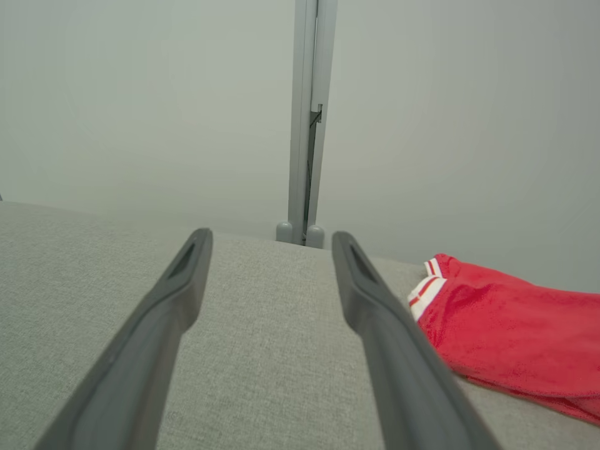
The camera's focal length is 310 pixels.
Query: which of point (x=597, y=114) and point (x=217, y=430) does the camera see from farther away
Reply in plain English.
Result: That would be point (x=597, y=114).
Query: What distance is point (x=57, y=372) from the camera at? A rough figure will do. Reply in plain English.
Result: It's 8 inches away.
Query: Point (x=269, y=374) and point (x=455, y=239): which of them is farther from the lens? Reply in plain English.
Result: I think point (x=455, y=239).
